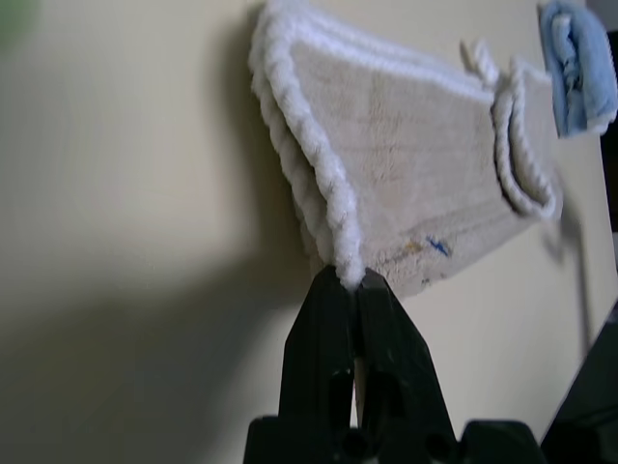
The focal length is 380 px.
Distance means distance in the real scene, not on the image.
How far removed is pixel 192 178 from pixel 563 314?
460mm

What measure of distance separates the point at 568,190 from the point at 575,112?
0.099 m

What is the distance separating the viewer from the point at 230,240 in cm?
14.1

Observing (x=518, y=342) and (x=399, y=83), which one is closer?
(x=399, y=83)

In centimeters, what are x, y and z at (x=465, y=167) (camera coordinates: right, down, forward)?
(9.4, -4.1, 22.7)

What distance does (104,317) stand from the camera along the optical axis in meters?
0.111

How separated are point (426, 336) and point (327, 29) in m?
0.174

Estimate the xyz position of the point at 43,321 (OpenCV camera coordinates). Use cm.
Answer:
(-7.0, 2.2, 10.1)

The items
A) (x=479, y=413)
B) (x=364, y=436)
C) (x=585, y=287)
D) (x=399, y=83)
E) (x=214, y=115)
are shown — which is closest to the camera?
(x=364, y=436)

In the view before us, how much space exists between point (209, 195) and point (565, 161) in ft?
1.629

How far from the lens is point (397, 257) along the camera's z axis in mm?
168

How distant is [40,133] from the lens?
10.2 cm

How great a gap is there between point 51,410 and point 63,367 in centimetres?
1.1

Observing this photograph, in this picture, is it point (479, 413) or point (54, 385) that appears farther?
point (479, 413)

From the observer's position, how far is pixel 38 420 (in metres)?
0.099

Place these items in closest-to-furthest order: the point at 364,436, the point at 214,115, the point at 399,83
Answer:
the point at 364,436
the point at 214,115
the point at 399,83

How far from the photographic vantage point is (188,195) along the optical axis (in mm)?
130

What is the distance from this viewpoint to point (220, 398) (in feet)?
0.439

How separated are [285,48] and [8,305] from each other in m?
0.110

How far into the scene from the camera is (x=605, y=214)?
635 mm

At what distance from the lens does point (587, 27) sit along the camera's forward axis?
16.20 inches

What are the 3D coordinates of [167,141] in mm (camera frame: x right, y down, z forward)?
(-47, -32, 126)
